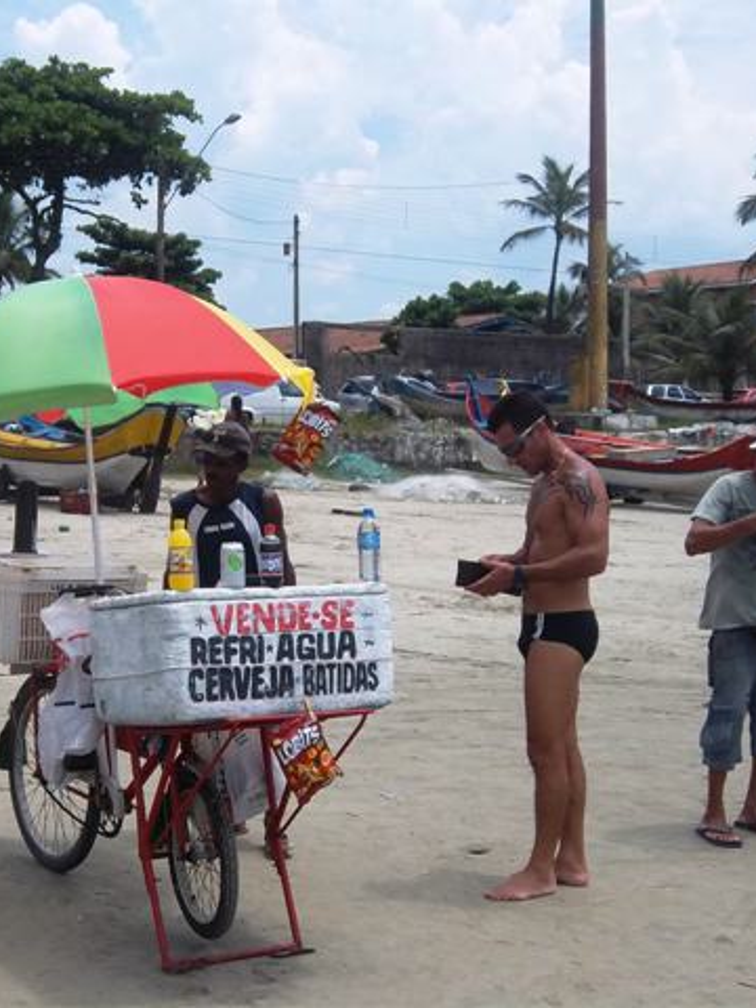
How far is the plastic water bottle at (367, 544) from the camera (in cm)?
535.0
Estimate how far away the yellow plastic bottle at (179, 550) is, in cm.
501.0
